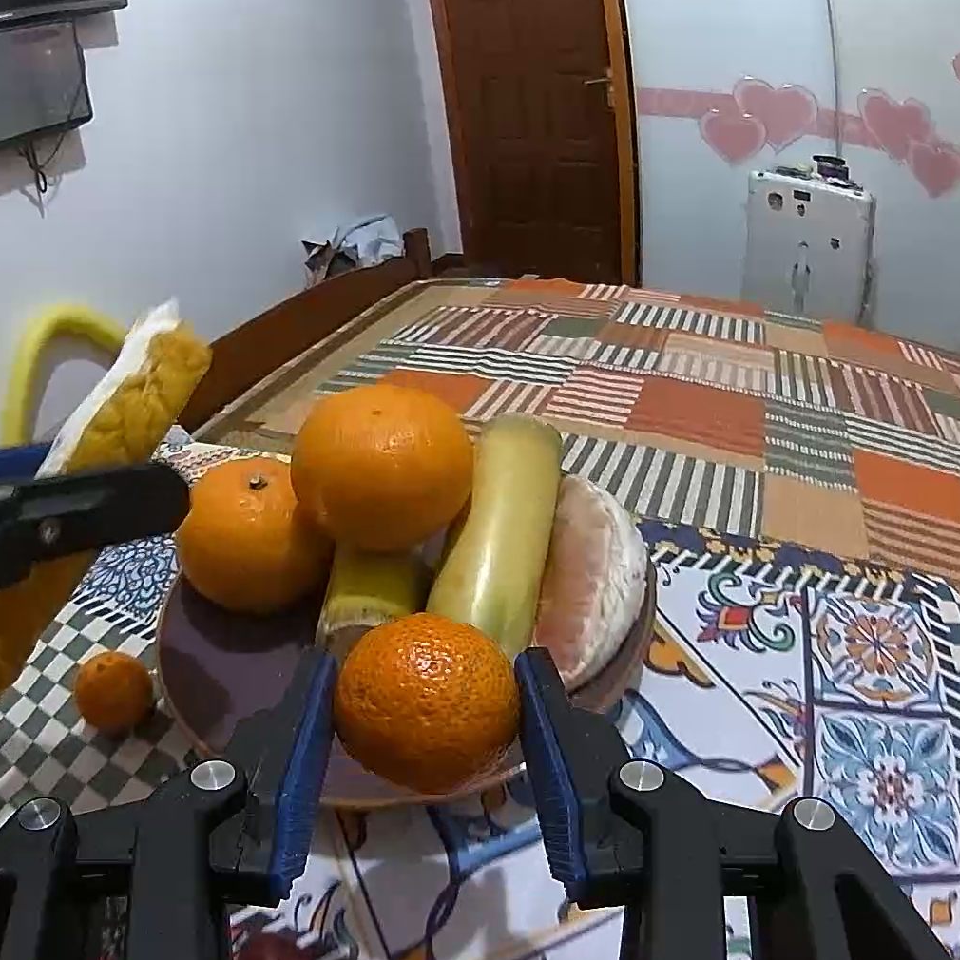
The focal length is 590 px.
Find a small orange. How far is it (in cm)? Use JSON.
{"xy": [429, 709], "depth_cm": 9.7}
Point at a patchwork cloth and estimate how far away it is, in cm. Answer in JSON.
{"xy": [714, 413], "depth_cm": 68.7}
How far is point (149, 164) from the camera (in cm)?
119.5
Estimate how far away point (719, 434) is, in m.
0.648
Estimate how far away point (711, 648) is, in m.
0.201
